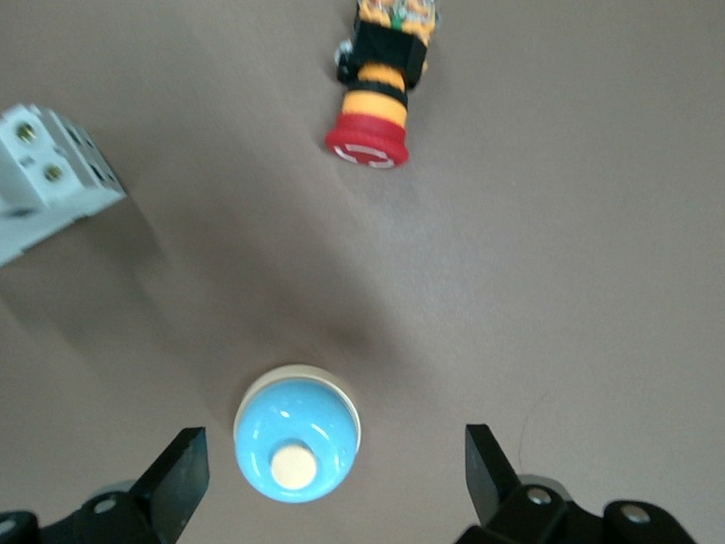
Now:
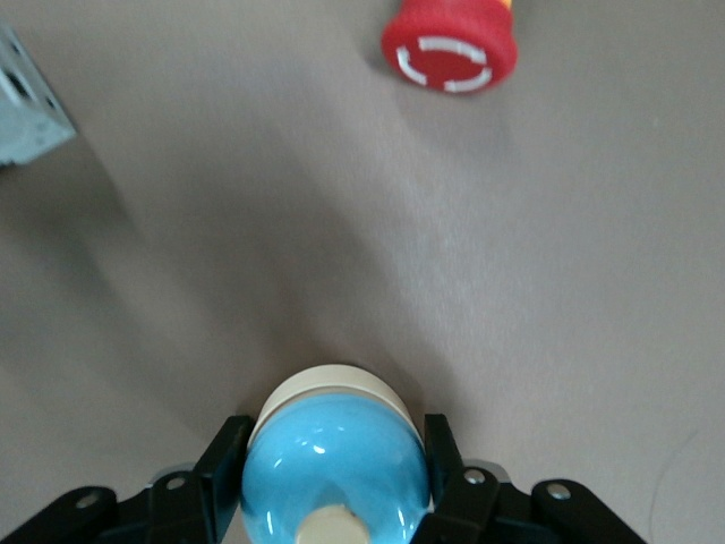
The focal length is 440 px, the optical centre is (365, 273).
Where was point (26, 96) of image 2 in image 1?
[102, 180]
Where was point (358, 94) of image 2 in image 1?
[313, 167]
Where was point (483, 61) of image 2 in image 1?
[385, 157]
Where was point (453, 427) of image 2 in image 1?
[382, 388]
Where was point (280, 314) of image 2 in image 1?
[263, 313]
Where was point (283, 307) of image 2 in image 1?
[265, 308]
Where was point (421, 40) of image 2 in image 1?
[347, 145]
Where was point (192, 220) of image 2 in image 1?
[203, 251]
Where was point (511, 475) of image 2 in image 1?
[423, 421]
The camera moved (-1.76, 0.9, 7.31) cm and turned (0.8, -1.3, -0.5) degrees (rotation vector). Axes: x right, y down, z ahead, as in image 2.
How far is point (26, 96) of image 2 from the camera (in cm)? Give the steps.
Same point in image 1: (102, 180)
Lens distortion: small
Corrected for the turn = (102, 180) rotated by (-0.8, 1.3, 0.5) degrees = (117, 185)
Disparity in x = 117 - 26 = 91 px
Pixels from centre = 117 - 365 = -248 px
Depth = (focal length · move right - pixels from centre · move ahead) / disparity = (440 · (-1.76) - (-248) · 7.31) / 91 = (-774.4 - (-1812.88)) / 91 = 1038.48 / 91 = 11.4 cm
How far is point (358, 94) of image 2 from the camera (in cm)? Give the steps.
Same point in image 1: (313, 167)
Lens distortion: small
Corrected for the turn = (313, 167) rotated by (-0.8, 1.3, 0.5) degrees = (324, 173)
Disparity in y = 173 - 94 = 79 px
Pixels from centre = 173 - 273 = -100 px
Depth = (focal length · move down - pixels from centre · move ahead) / disparity = (440 · 0.9 - (-100) · 7.31) / 79 = (396 - (-731)) / 79 = 1127 / 79 = 14.3 cm
